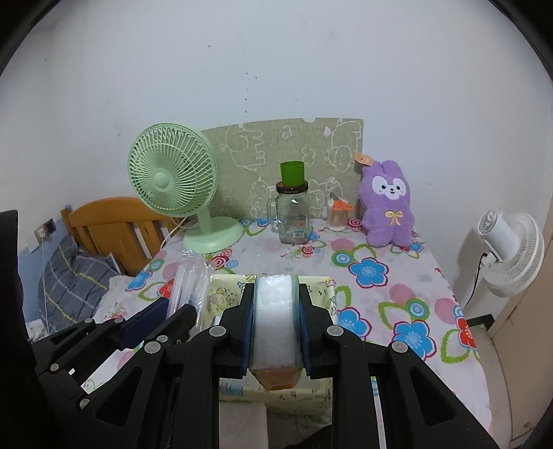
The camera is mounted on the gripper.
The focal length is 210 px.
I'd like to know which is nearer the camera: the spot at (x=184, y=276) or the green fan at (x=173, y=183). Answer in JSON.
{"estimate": "spot at (x=184, y=276)"}
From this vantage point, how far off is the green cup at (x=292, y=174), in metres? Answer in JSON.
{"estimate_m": 0.430}
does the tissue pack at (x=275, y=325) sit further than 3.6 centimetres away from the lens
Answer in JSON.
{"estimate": true}
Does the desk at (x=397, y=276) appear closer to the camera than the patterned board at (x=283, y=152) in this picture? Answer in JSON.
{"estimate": true}
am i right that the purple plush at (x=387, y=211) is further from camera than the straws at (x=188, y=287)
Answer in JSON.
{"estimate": true}
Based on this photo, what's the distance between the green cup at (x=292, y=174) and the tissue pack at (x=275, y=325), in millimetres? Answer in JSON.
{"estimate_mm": 381}
